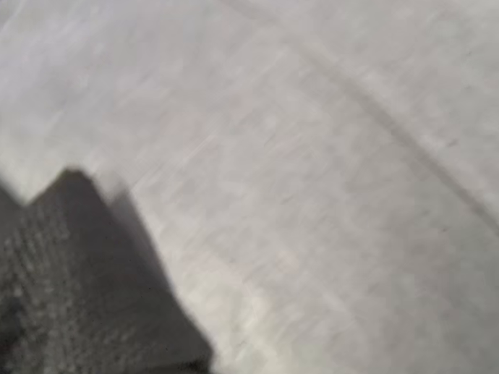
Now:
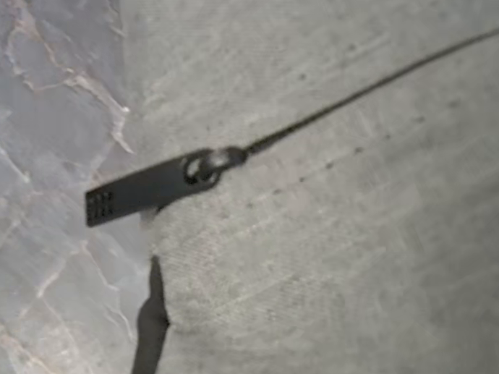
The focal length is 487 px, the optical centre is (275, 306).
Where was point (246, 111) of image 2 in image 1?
out of view
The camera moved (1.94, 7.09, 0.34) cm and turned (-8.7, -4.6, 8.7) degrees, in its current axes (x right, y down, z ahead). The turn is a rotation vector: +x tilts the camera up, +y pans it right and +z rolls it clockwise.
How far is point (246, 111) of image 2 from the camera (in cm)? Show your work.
In image 1: out of view, so can't triangulate
Depth by eye ≈ 9.7 cm
